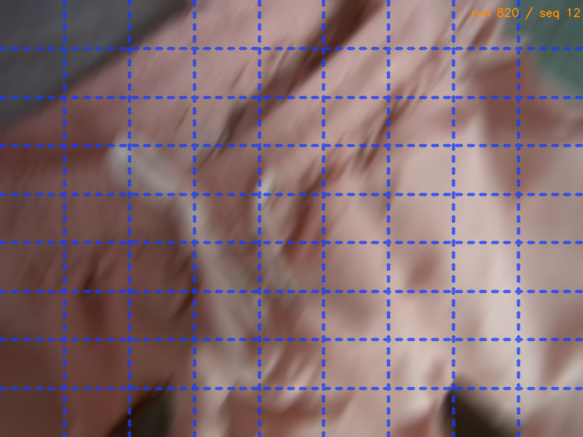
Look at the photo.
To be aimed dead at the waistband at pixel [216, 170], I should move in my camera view up.
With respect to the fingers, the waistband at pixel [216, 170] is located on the left.
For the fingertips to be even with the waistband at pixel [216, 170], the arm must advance 6.0 cm.
